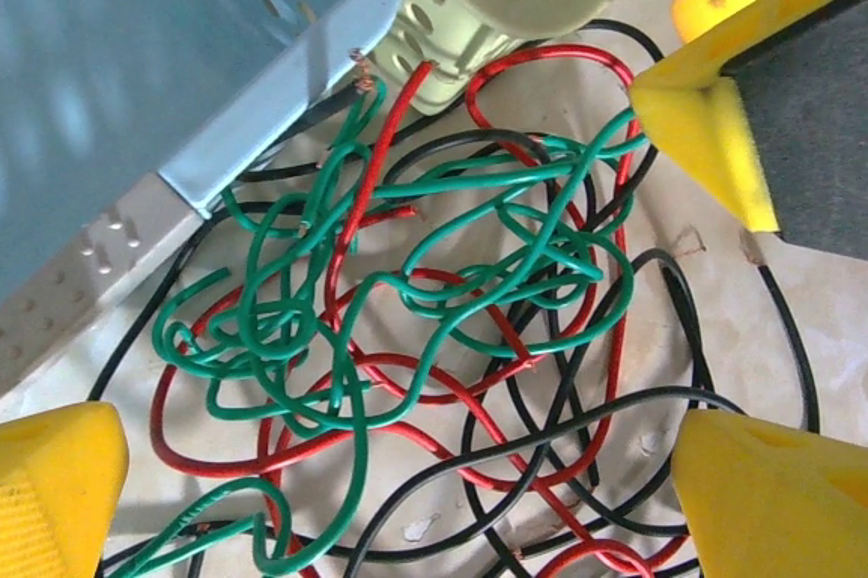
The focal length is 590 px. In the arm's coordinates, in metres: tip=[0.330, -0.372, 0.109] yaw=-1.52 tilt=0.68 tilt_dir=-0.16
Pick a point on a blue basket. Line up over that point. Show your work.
Blue basket: at (139, 14)
Going straight down, the gripper lands at: (360, 404)
Gap right in the picture ≈ -0.071 m
Gap up in the picture ≈ 0.118 m
Picture right, in the arm's axes = (cos(yaw), sin(yaw)) = (cos(-1.52), sin(-1.52)) = (0.051, -0.999)
Picture up, in the arm's axes = (-sin(yaw), cos(yaw)) = (0.999, 0.051)
Move = gap right · picture right + gap up · picture up = -0.071 · (0.051, -0.999) + 0.118 · (0.999, 0.051) = (0.114, 0.077) m
Target = tip + move = (0.330, -0.372) + (0.114, 0.077) = (0.444, -0.295) m
Length of the move = √(0.114² + 0.077²) = 0.138 m
Lined up before the move (within 0.02 m)? 0.138 ≥ 0.02, so no
